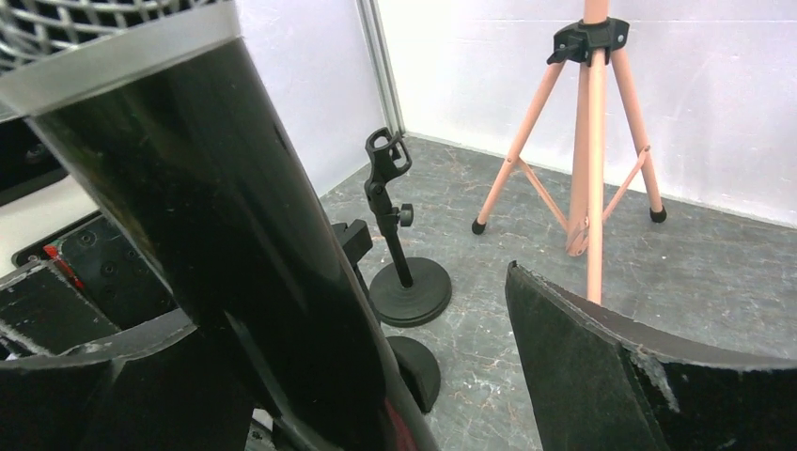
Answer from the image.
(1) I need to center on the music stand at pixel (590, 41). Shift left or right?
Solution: Right for the music stand at pixel (590, 41).
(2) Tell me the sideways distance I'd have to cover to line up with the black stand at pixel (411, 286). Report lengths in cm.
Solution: For the black stand at pixel (411, 286): 2.1 cm to the right.
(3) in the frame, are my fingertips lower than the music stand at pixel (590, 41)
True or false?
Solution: True.
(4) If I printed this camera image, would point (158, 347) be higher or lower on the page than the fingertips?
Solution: Point (158, 347) is lower in the camera image.
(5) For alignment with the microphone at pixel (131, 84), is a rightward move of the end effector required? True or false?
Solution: False.
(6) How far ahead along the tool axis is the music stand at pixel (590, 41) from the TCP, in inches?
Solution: I'd say 9.9 in.
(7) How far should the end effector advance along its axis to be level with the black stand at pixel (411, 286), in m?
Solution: Something like 0.202 m.
